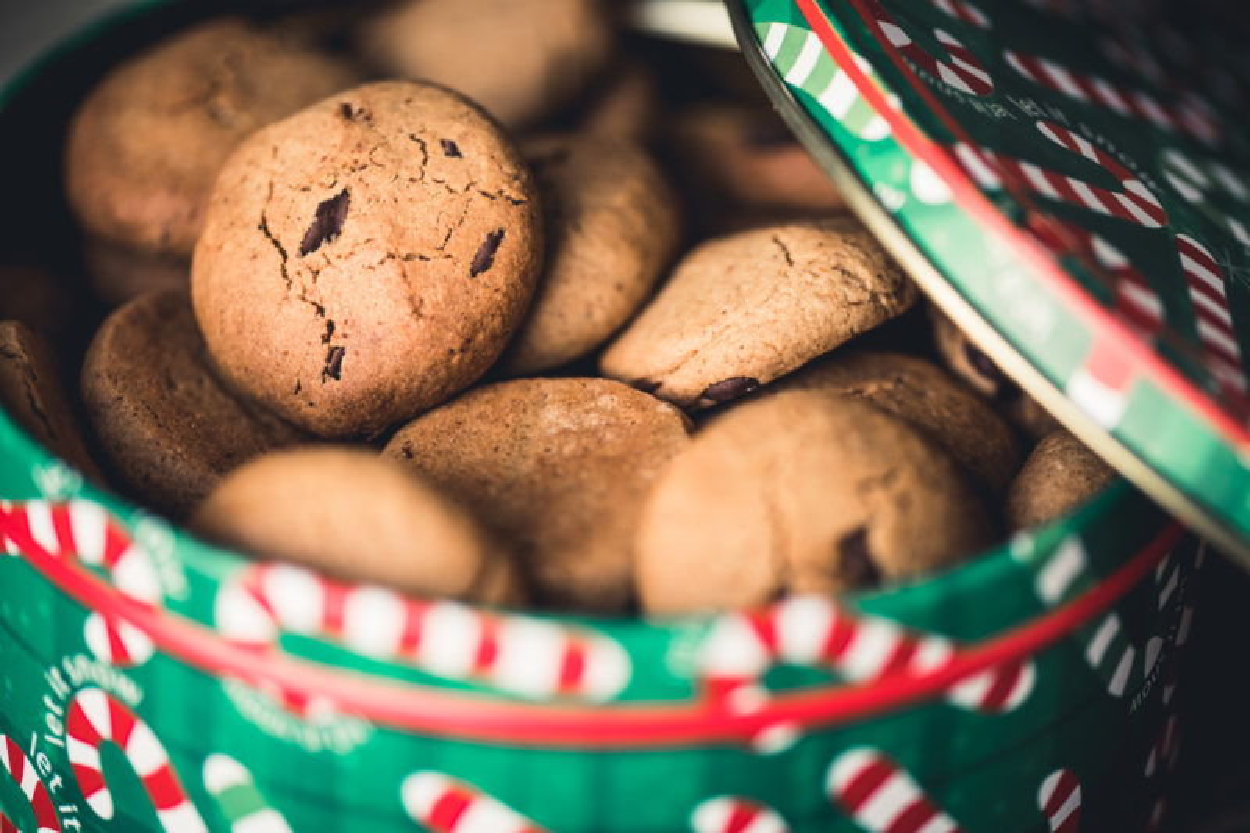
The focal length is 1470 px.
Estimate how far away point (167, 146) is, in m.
0.251
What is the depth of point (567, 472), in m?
0.208
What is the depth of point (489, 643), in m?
0.152
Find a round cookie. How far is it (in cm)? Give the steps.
Pixel: (366, 257)
Edges: (238, 388), (494, 125)
Size in pixels = √((494 − 238)² + (388 − 125)²) = 367 px
Actual size ≈ 5.4 cm
Depth = focal length × actual size ÷ size in pixels = 1470 × 5.4 ÷ 367 = 21.6 cm
